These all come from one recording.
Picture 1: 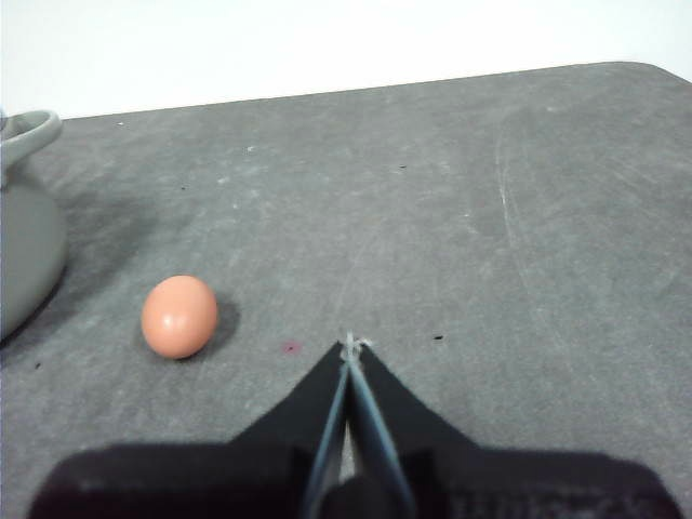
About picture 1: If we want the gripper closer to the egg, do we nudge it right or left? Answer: left
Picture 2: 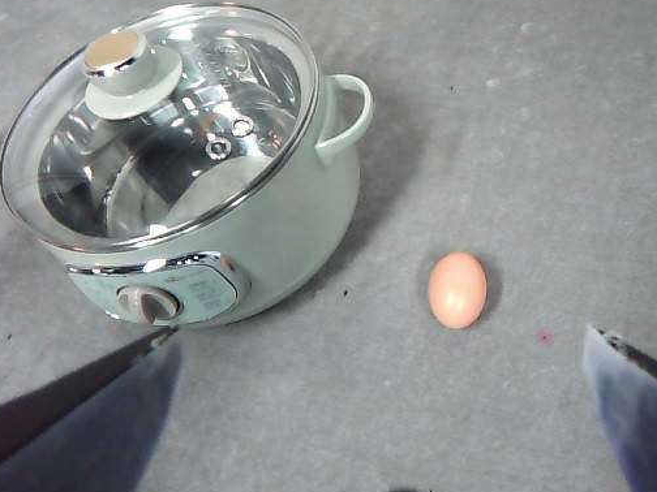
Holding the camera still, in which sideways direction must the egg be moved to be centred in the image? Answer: left
